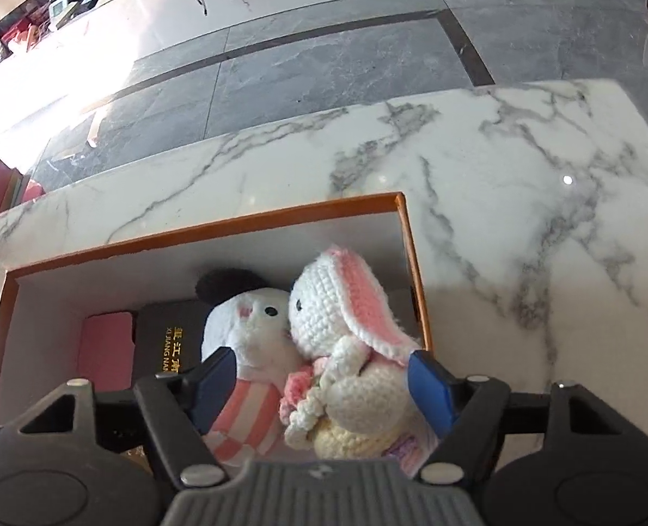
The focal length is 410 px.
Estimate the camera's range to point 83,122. Maybe 1336 millimeters.
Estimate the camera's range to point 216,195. Maybe 386 millimeters.
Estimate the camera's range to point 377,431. Maybe 187 millimeters.
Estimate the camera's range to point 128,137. Maybe 1187 millimeters.
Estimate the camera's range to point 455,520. Maybe 43 millimeters.
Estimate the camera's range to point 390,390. Maybe 186 millimeters.
